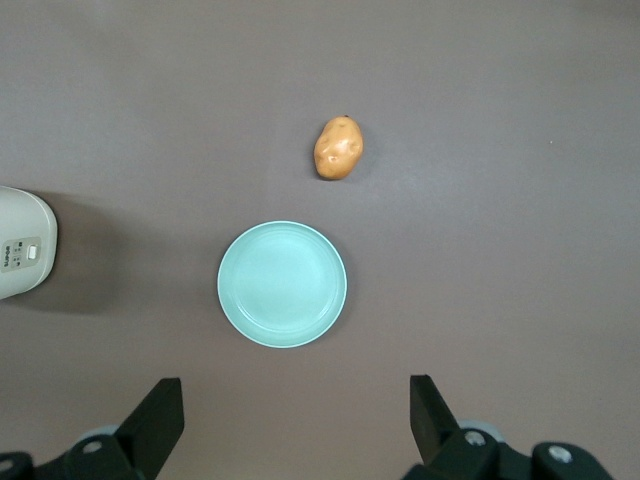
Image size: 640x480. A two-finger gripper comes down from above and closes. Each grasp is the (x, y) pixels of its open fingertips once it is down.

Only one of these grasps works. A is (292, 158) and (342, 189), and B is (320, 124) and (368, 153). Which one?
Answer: B

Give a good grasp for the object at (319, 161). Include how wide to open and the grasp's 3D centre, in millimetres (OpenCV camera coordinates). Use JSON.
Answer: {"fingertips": [[313, 135], [363, 164]], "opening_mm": 87, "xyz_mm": [21, -135, 577]}

